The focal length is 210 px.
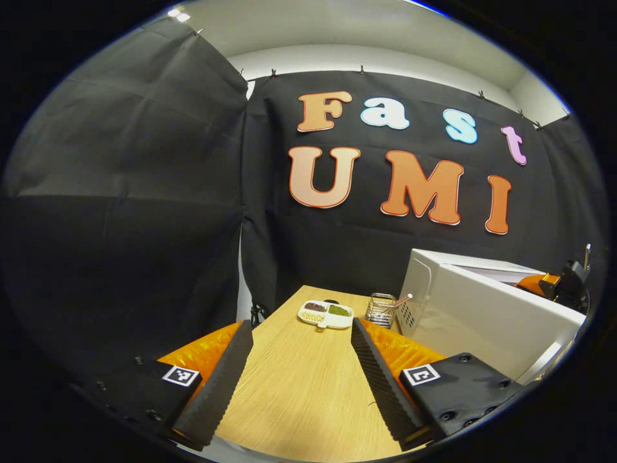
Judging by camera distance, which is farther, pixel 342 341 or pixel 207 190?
pixel 207 190

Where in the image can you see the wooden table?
(299, 399)

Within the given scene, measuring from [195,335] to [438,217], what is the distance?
3.966 feet

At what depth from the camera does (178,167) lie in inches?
23.95

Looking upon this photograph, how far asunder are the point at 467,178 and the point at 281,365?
1044mm

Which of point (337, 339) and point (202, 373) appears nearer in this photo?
point (202, 373)

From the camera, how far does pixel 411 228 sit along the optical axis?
0.80m

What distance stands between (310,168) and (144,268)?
0.83m

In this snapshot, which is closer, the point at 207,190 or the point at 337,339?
the point at 337,339

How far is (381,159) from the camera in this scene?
32.06 inches

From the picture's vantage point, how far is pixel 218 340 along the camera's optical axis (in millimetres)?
105

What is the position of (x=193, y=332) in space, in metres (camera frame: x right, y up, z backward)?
(-0.495, -0.499, -0.688)

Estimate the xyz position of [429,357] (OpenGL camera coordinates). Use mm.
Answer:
(69, -79, -79)

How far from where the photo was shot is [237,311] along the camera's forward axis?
1037 millimetres

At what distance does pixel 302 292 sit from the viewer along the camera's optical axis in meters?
0.78

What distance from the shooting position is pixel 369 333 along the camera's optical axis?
0.12m

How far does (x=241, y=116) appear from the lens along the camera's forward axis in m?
0.97

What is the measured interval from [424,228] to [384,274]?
28.5 centimetres

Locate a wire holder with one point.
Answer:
(382,309)
